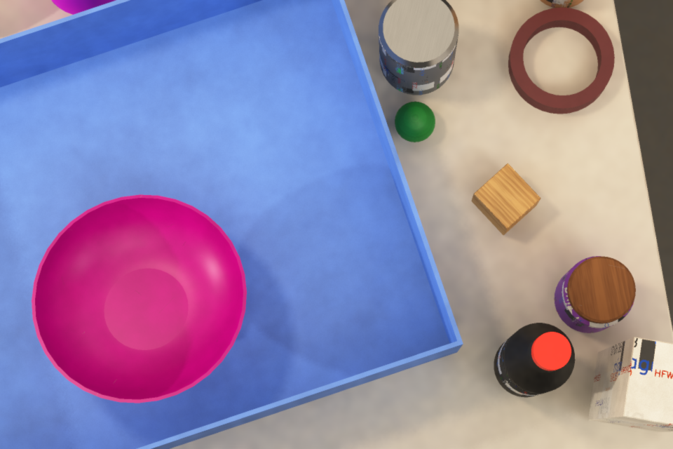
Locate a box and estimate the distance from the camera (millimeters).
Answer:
(634,385), 1110 millimeters

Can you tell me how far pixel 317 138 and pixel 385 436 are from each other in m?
0.298

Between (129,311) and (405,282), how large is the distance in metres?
0.267

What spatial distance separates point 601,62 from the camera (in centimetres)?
133.6

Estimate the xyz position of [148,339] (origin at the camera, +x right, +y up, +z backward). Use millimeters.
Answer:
(-174, -107, -1271)

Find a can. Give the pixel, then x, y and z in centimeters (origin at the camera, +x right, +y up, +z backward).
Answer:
(418, 44), at (7.5, 16.5, -125.8)

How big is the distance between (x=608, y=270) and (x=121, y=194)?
0.479 meters

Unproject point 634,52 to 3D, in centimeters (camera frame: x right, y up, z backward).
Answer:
(47.3, 27.3, -218.1)

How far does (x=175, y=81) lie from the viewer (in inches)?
54.05

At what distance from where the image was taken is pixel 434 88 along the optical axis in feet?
4.432

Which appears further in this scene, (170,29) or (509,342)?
(170,29)

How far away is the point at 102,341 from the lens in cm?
127.0

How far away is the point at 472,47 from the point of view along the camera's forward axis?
1.368m

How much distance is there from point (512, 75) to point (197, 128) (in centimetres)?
31.6

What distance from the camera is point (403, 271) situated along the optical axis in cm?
133.4

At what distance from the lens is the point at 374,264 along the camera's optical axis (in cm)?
133.6

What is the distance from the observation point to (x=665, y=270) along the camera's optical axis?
6.973 ft

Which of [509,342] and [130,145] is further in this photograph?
[130,145]
